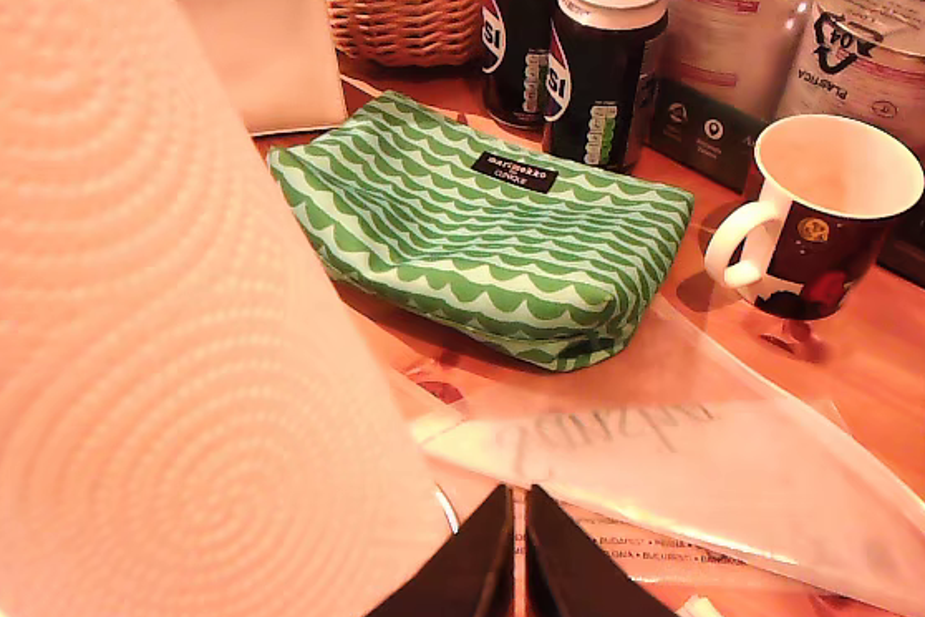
Query: Teleop here, how wide is the mug so I can set the jaws?
Result: 7.3 centimetres
